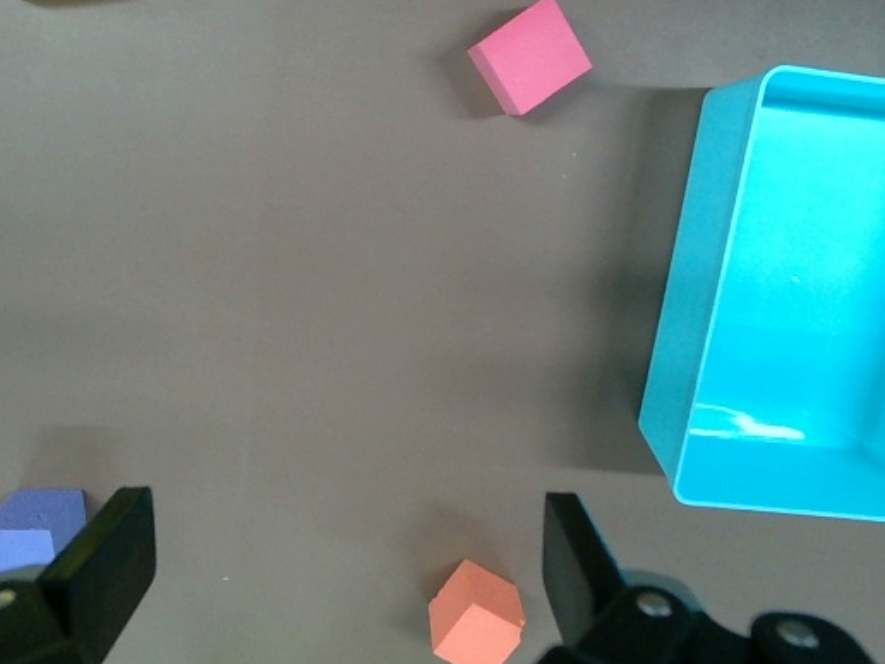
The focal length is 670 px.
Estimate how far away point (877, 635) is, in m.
0.650
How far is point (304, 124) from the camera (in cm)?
52.8
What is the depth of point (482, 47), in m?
0.462
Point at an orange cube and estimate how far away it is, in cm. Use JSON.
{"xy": [475, 615], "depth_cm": 55.9}
